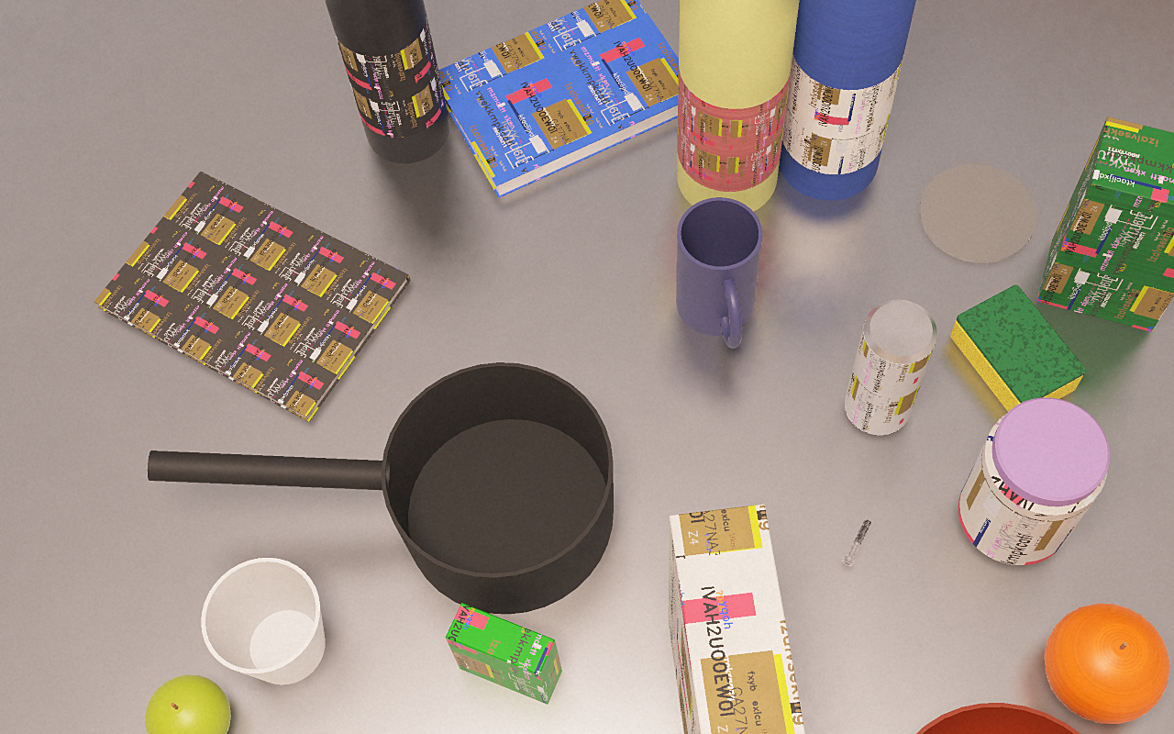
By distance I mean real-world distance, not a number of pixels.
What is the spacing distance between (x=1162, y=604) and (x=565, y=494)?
0.459 metres

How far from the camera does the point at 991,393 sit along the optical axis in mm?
1184

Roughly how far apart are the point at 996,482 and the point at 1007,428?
3.9cm

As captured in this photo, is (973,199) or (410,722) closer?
(410,722)

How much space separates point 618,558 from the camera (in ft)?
3.726

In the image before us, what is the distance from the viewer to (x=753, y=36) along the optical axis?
1.060m

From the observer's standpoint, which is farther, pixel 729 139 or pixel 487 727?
pixel 729 139

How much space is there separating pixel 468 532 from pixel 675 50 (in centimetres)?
50.2

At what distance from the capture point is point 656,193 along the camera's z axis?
1285mm

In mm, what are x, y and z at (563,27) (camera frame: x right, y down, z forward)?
(-21, -311, 1347)

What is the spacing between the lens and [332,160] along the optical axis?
1.317 m

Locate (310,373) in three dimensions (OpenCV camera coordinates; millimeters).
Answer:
(-228, 6, 1208)

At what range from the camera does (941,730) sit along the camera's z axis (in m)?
1.019

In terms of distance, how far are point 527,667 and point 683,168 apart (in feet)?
1.504

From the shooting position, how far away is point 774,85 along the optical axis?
44.21 inches

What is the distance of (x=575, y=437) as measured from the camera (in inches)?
46.11

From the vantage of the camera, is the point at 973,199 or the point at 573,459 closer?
the point at 573,459
